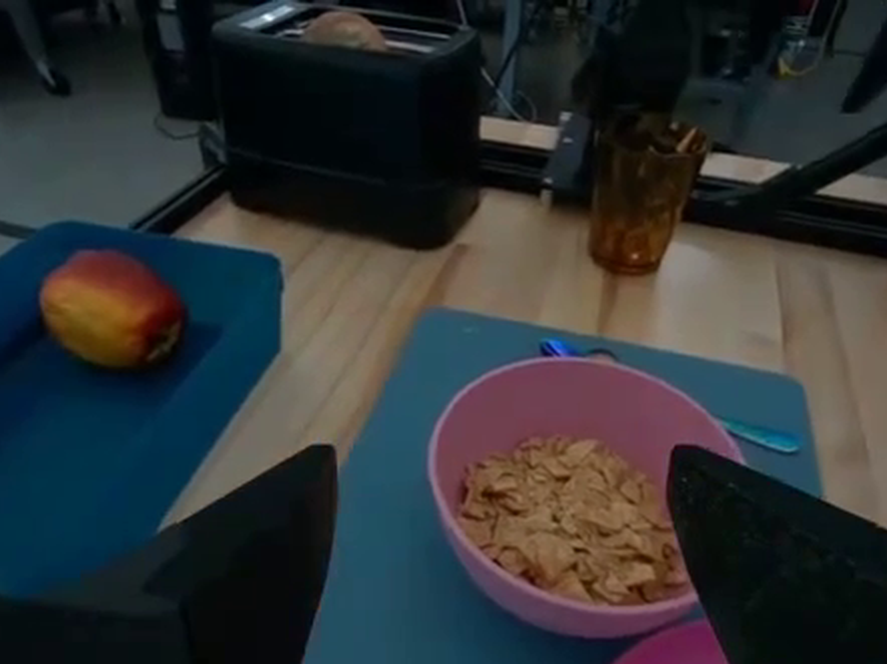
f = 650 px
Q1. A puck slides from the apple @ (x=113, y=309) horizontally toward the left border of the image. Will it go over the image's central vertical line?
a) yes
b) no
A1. b

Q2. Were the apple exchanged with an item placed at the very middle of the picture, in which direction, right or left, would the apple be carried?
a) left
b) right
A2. b

